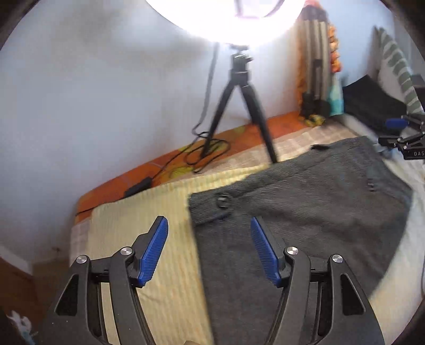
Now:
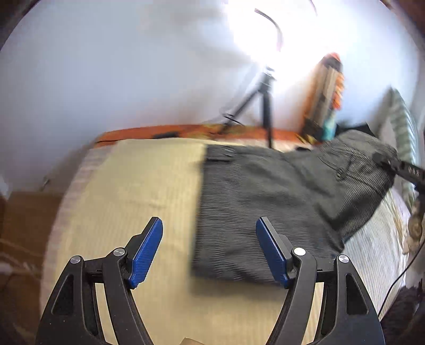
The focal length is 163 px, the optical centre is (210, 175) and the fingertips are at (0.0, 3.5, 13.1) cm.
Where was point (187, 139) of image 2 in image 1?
[167, 186]
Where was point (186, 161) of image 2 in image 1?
[173, 221]
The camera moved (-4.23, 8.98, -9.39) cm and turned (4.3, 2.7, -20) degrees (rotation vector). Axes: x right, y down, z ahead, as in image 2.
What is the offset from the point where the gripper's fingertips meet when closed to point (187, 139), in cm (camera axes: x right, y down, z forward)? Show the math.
Same point in image 1: (167, 186)
Lens distortion: small
Corrected for the turn = (167, 186) rotated by (-4.3, -2.7, 20) degrees = (155, 181)
Shift in y = 181 - 139 = 42 px
Pixels from centre = 181 - 175 = 6 px
Depth = (focal length * move down - pixels from centre * move ahead) / shift = (163 * 8.98 - 6 * (-9.39)) / 42 = (1463.74 - (-56.34)) / 42 = 1520.08 / 42 = 36.2 cm
Right of the camera = (x - centre x) * depth / focal length = (187 - 210) * 36.2 / 163 = -5.1 cm
Down from the camera = (y - centre y) * depth / focal length = (139 - 175) * 36.2 / 163 = -8.0 cm
From the fingertips = (right, down, depth) - fingertips = (-5.1, -8.0, 36.2) - (0.0, 3.5, 13.1) = (-5.1, -11.5, 23.1) cm
Would closing now pinch that exact spot? no
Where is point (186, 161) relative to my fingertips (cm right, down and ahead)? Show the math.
Same point in image 1: (173, 221)
Lens distortion: small
Corrected for the turn = (173, 221) rotated by (-4.3, -2.7, 20) degrees = (148, 218)
Shift in y = 218 - 161 = 57 px
Pixels from centre = 218 - 175 = 43 px
Depth = (focal length * move down - pixels from centre * move ahead) / shift = (163 * 8.98 - 43 * (-9.39)) / 57 = (1463.74 - (-403.77)) / 57 = 1867.51 / 57 = 32.8 cm
Right of the camera ~ -5.0 cm
Down from the camera ~ -2.8 cm
From the fingertips = (right, down, depth) - fingertips = (-5.0, -2.8, 32.8) - (0.0, 3.5, 13.1) = (-5.0, -6.3, 19.7) cm
Would closing now pinch that exact spot? no
